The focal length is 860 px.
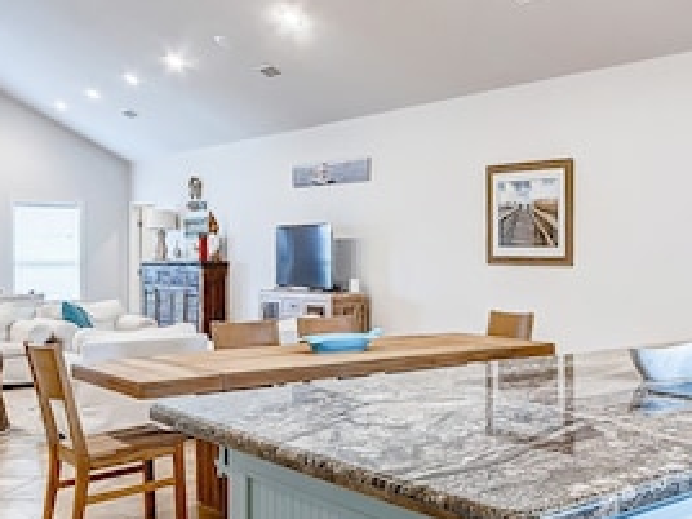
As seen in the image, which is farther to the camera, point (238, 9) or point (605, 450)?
point (238, 9)

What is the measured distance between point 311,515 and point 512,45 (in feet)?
16.8

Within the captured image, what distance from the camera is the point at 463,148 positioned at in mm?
7440

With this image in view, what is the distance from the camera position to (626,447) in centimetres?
156

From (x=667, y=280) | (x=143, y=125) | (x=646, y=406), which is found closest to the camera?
(x=646, y=406)

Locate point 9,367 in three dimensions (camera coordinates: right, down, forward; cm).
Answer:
(-284, 95, 833)

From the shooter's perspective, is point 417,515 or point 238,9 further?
point 238,9

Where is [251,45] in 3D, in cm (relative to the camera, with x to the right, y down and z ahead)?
(-80, -194, 814)

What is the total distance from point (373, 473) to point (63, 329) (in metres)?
7.22

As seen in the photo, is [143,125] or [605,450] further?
[143,125]

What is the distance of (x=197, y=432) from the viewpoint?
79.4 inches

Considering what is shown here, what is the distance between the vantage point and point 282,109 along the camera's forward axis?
9.29 metres

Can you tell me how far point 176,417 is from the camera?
2084mm

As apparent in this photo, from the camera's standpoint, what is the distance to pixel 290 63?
8.15 m

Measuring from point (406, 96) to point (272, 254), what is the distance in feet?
9.94

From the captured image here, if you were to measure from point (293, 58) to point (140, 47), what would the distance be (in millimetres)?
1971

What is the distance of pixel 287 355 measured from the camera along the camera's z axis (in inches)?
174

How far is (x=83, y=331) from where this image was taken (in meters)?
8.11

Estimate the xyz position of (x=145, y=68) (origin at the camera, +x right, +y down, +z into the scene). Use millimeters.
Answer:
(-2013, -2010, 9699)

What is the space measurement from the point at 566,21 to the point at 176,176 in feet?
24.2

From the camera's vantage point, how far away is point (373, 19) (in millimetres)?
6735

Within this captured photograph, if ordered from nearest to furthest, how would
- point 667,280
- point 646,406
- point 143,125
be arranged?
point 646,406, point 667,280, point 143,125

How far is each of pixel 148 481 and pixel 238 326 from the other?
1.09 meters
